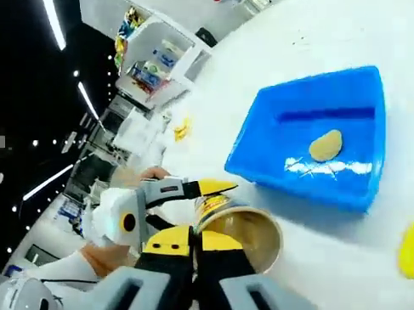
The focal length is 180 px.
The camera is separated from the blue box @ (291, 166) by 27.2 cm.
The depth of pixel (236, 271) is 6.5 cm.
The vector from the blue box @ (291, 166) to pixel (338, 176) has a length of 8.7 cm.
The offset in depth of pixel (77, 202) relative to pixel (56, 70) is 338.2 cm.
As for pixel (302, 195) and pixel (89, 134), the farther away is pixel (89, 134).
Straight-line distance, pixel (56, 70) to pixel (302, 195): 397.6 cm.
The scene depth at pixel (268, 274) is 20.2 cm.
Pixel (338, 176) has a depth from the camera of 19.5 cm.
